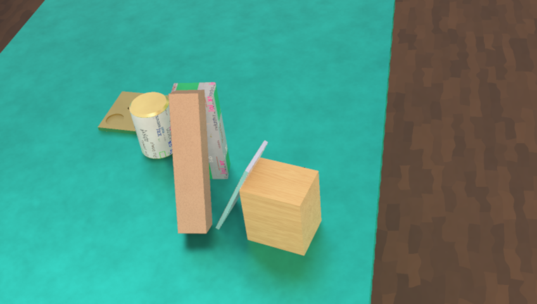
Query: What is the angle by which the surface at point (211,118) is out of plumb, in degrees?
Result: 0
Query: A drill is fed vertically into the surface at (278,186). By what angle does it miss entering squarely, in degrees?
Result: 0
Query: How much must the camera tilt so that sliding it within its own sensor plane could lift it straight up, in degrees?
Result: 42
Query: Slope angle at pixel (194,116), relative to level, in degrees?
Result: 60
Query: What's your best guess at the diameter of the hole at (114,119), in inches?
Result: 1.5
